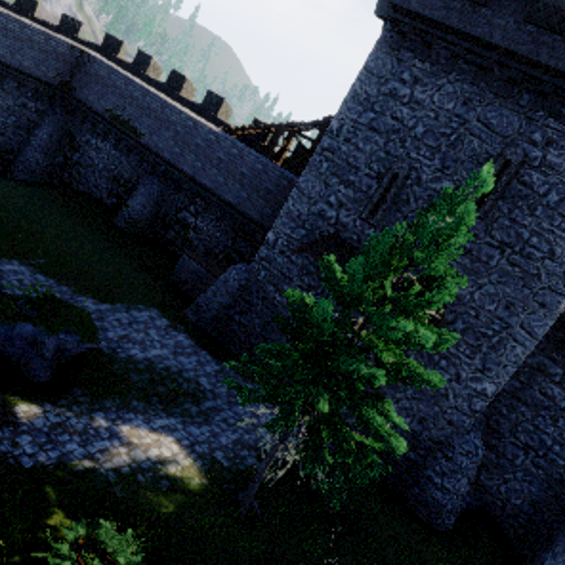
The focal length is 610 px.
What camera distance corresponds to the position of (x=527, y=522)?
24582 millimetres

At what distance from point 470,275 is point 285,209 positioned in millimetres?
7155

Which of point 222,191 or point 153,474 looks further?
point 222,191

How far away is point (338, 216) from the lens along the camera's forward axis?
23.6m

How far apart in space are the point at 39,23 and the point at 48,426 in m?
29.0

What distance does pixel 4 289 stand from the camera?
1970cm

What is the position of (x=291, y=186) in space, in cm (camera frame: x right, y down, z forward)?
(21, -437, 2772)

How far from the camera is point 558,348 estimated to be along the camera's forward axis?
2357 centimetres

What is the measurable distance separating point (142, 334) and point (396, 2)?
14701 mm

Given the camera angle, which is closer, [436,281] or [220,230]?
[436,281]

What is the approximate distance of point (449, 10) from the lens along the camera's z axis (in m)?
21.0

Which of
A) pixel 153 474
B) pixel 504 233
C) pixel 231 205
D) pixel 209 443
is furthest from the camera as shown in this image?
pixel 231 205

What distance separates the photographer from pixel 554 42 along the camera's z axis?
19866 millimetres

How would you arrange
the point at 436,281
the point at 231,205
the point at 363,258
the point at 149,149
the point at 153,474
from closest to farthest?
the point at 363,258
the point at 436,281
the point at 153,474
the point at 231,205
the point at 149,149

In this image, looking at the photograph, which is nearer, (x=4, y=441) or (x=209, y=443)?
(x=4, y=441)

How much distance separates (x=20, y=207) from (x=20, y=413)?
14.4 metres

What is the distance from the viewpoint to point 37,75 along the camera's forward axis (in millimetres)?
32452

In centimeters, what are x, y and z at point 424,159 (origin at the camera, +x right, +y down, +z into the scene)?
(469, -430, 2216)

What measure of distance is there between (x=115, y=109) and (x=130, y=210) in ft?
19.2

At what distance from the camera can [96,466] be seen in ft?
50.0

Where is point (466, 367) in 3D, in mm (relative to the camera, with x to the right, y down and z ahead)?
(5920, 2782, 22142)

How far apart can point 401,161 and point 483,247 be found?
398 centimetres

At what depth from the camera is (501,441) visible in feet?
81.2
